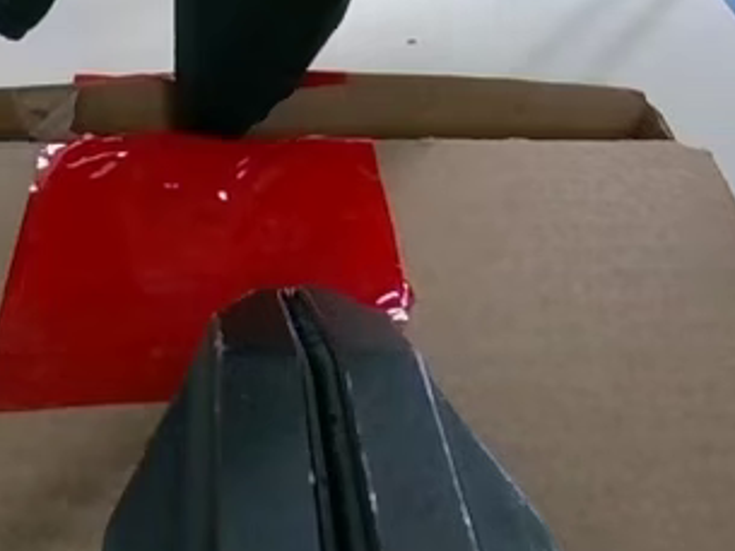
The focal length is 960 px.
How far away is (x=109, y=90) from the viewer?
126 mm

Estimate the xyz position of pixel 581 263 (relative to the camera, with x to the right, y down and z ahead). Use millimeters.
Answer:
(25, -1, 119)

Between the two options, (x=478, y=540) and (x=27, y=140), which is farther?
(x=27, y=140)

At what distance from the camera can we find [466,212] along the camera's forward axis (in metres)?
0.12

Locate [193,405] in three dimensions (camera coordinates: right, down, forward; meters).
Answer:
(-0.013, 0.010, 0.071)

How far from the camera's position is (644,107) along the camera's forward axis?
0.16 m

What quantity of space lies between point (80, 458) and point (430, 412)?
0.133 feet

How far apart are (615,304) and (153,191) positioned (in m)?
0.06

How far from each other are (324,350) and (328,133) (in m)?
0.06

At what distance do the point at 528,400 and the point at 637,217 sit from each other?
0.106 ft

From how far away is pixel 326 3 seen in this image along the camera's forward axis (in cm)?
11.3

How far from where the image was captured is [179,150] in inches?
4.82

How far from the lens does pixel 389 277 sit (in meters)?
0.12

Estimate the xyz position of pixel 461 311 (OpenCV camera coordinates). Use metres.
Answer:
(0.011, 0.004, 0.114)

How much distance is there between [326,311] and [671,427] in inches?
1.70

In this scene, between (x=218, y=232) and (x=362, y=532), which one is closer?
(x=362, y=532)

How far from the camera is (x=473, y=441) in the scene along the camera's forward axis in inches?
2.77

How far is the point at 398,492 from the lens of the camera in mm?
64

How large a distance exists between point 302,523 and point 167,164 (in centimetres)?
7.1

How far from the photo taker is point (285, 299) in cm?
8.9

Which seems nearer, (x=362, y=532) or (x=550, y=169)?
(x=362, y=532)
